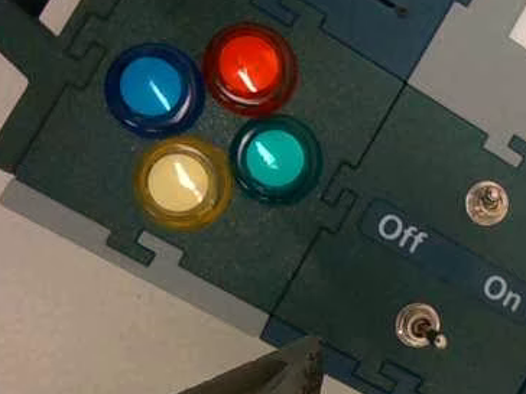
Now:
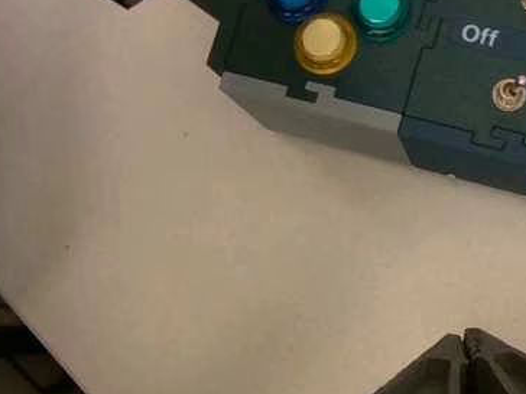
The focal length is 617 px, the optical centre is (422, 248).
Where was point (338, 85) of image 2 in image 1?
[188, 250]
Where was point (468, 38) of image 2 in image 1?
[386, 232]
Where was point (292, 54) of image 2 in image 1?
[128, 185]
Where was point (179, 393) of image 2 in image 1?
out of view
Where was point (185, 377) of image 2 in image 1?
out of view
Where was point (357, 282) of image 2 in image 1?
out of view
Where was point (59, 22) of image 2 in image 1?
out of view
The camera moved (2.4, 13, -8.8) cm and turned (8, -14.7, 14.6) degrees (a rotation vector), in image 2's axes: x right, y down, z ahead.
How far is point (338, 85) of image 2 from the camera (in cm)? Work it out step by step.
Match in image 1: (188, 250)
Lens distortion: small
Corrected for the turn = (188, 250) rotated by (-8, 14.7, -14.6) degrees = (371, 371)
Disparity in y = 371 - 85 = 286 px
Pixels from centre = 371 - 248 = 123 px
Depth = (focal length * move down - pixels from centre * move ahead) / disparity = (617 * 13 - 123 * (-8.8)) / 286 = (8021 - (-1082.4)) / 286 = 9103.4 / 286 = 31.8 cm
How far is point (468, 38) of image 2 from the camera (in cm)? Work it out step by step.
Match in image 1: (386, 232)
Lens distortion: small
Corrected for the turn = (386, 232) rotated by (-8, 14.7, -14.6) degrees = (553, 308)
Disparity in y = 308 - 38 = 270 px
Pixels from centre = 308 - 248 = 60 px
Depth = (focal length * move down - pixels from centre * move ahead) / disparity = (617 * 13 - 60 * (-8.8)) / 270 = (8021 - (-528)) / 270 = 8549 / 270 = 31.7 cm
